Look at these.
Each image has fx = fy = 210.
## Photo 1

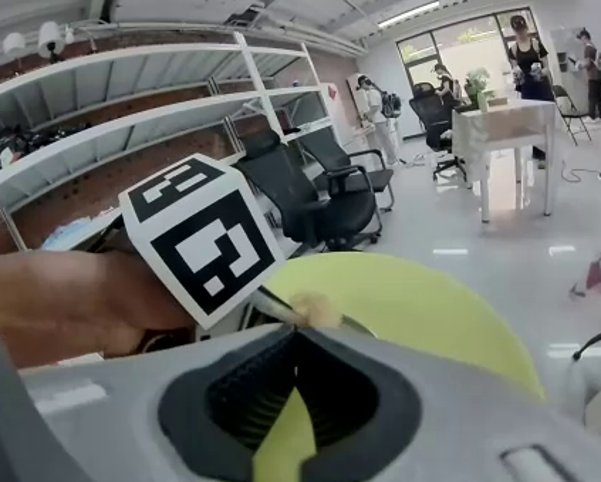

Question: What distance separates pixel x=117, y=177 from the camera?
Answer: 1.30 meters

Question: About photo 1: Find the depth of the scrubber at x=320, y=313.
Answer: 0.22 meters

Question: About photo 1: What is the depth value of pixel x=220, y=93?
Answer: 1.85 meters

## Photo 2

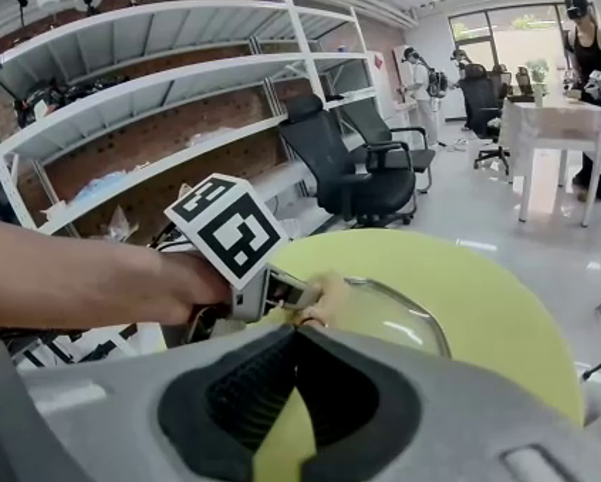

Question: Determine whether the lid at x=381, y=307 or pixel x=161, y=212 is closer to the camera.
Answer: the lid at x=381, y=307

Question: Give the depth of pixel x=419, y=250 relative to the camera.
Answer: 0.35 meters

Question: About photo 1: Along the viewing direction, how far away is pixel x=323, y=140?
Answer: 1.92 meters

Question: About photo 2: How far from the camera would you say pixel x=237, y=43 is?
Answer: 1.45 meters

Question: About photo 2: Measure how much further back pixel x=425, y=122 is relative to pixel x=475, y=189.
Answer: 1.16 meters

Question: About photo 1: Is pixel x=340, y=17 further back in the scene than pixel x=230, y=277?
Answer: yes

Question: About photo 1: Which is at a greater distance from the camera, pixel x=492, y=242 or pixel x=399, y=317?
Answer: pixel x=492, y=242

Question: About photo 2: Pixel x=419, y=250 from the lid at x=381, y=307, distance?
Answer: 0.14 meters

